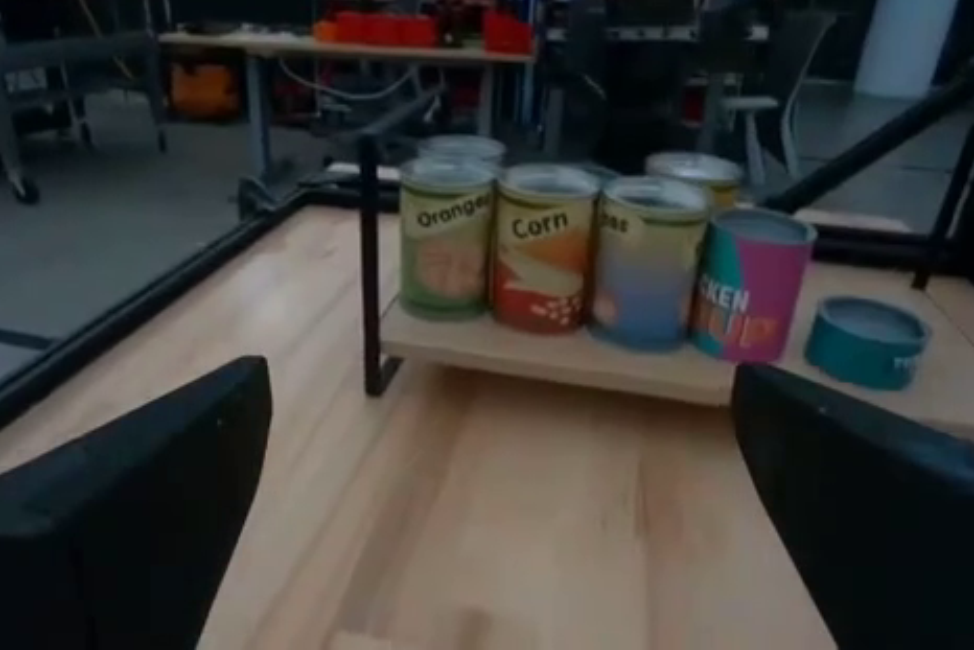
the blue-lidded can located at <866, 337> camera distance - 15.8 in
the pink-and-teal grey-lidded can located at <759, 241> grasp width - 2.4 in
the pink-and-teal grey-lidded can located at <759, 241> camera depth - 15.8 in
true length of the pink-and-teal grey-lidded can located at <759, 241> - 4.0 in
